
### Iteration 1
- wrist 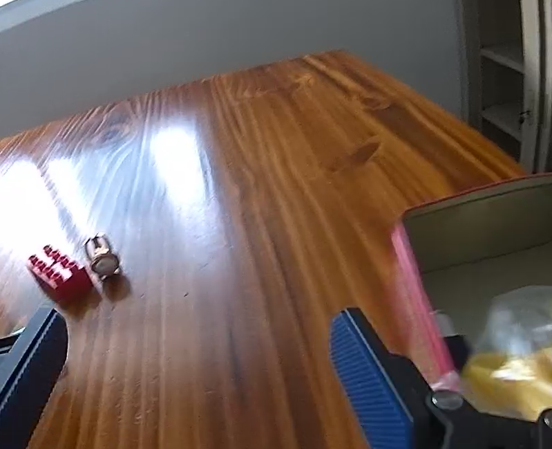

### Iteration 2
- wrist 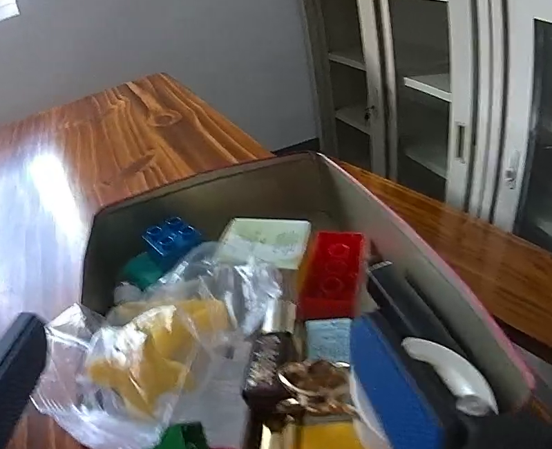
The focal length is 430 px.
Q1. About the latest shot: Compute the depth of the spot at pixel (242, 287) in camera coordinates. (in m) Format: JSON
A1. {"answer_m": 0.222}

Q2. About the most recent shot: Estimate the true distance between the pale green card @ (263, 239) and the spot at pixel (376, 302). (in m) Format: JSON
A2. {"answer_m": 0.077}

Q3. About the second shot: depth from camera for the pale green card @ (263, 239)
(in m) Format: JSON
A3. {"answer_m": 0.256}

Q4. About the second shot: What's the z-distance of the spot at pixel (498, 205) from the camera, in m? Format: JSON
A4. {"answer_m": 0.980}

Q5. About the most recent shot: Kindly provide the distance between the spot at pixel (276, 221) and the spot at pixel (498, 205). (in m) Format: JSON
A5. {"answer_m": 0.915}

